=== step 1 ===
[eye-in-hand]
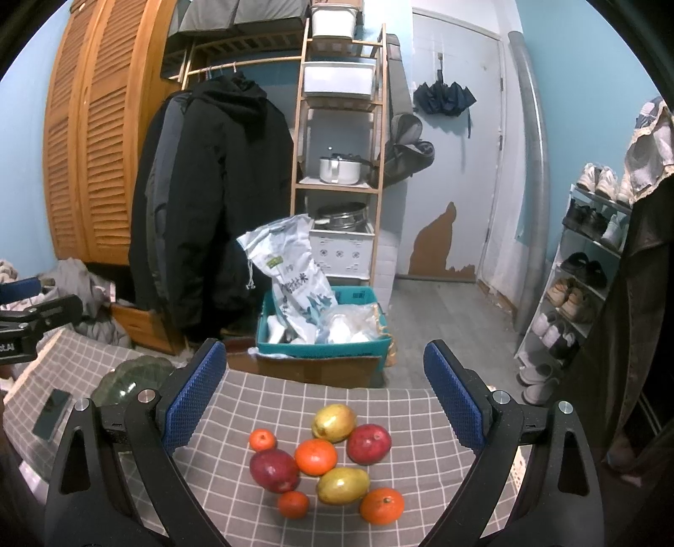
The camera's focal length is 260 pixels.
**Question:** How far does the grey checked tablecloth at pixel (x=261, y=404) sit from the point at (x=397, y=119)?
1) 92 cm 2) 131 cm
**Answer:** 1

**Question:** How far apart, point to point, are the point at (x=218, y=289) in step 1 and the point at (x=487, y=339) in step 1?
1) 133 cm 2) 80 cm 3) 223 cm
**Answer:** 1

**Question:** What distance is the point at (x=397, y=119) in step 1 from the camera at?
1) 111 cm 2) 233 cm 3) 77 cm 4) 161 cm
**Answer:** 3

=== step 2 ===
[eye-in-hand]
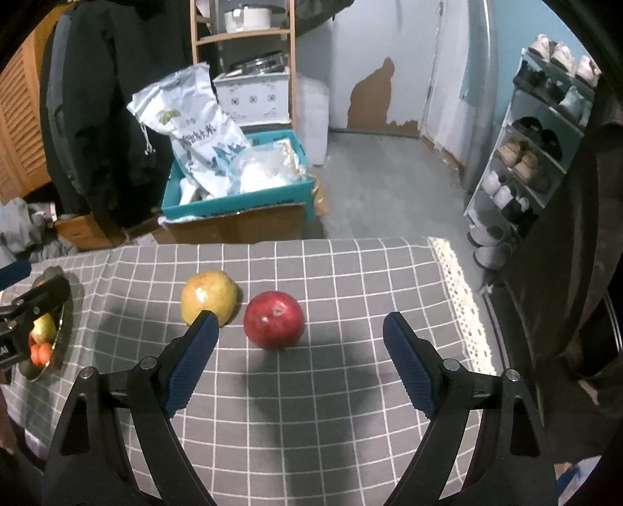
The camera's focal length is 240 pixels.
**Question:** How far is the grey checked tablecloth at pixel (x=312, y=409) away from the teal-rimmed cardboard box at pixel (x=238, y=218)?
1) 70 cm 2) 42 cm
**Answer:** 2

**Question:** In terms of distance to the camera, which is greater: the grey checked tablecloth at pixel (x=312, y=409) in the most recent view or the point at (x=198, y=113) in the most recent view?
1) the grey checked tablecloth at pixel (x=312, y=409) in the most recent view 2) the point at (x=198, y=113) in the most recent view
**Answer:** 2

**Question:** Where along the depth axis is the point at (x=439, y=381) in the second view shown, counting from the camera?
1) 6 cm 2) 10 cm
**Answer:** 1

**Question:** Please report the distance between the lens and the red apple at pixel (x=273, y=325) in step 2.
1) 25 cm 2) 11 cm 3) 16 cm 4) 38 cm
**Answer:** 1

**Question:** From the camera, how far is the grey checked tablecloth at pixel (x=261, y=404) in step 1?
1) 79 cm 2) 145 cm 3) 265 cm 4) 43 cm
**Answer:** 4

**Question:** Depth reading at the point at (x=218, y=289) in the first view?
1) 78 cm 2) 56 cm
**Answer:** 1

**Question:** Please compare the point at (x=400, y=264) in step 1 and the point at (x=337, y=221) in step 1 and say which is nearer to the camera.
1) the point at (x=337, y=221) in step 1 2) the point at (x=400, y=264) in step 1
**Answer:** 1

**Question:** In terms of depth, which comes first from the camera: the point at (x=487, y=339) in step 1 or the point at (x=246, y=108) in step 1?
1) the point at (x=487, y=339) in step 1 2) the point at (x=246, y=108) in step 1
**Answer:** 2

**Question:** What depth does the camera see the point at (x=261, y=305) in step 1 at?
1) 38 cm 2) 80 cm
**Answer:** 2

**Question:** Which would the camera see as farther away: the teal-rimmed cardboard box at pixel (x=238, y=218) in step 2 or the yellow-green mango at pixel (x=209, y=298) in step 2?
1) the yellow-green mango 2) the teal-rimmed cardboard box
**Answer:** 2

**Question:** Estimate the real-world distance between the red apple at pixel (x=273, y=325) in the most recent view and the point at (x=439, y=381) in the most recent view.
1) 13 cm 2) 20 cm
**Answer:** 2

